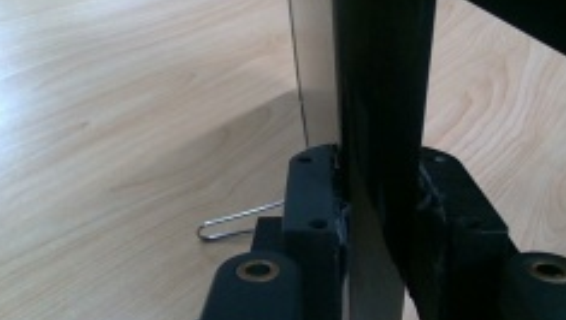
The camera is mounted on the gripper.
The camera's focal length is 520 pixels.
viewer distance to the paper clip near 237,222: 32.0 centimetres.
sensor-to-spot at pixel 362,200 distance: 9.0 centimetres.
the spot at pixel 167,1 distance from lens: 49.0 centimetres.
lens-to-spot at pixel 295,229 distance: 7.9 centimetres.
